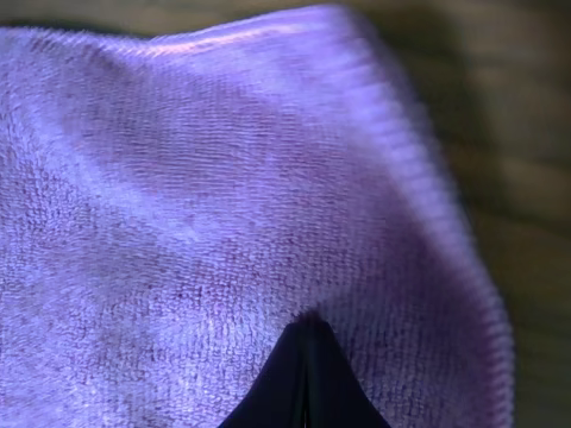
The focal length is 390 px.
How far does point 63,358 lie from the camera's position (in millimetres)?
114

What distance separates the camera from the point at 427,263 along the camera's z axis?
91 mm

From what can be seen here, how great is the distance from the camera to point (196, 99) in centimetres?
10.5

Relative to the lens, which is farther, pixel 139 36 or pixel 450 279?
pixel 139 36

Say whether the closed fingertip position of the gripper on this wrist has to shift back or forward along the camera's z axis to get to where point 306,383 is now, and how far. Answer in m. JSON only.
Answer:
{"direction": "back", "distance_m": 0.022}

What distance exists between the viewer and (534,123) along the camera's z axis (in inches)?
3.35

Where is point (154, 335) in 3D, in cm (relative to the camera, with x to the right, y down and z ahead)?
(-3.5, 3.3, 10.6)

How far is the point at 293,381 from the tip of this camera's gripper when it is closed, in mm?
31

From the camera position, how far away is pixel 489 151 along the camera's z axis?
0.088 metres

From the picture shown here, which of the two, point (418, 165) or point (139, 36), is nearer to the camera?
point (418, 165)

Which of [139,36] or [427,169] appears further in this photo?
[139,36]

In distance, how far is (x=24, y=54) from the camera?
120 millimetres

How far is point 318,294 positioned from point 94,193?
0.222 ft

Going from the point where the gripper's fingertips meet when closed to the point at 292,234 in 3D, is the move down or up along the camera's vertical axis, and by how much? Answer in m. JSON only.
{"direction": "up", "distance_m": 0.029}

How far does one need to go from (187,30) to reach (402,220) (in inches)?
3.06

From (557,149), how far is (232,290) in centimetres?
8.5

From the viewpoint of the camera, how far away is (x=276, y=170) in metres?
0.099

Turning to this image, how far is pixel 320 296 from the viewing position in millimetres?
95

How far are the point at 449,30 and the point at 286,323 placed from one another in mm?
82

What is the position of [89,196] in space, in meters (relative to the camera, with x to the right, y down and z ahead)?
(-0.055, -0.005, 0.110)

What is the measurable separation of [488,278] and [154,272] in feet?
0.280

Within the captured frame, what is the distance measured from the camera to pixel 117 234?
4.33 inches

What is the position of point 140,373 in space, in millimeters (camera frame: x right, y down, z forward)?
(-39, 44, 107)

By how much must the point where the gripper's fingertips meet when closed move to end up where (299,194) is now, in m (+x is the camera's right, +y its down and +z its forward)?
(-0.001, -0.039, 0.003)

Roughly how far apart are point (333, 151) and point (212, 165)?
0.032m
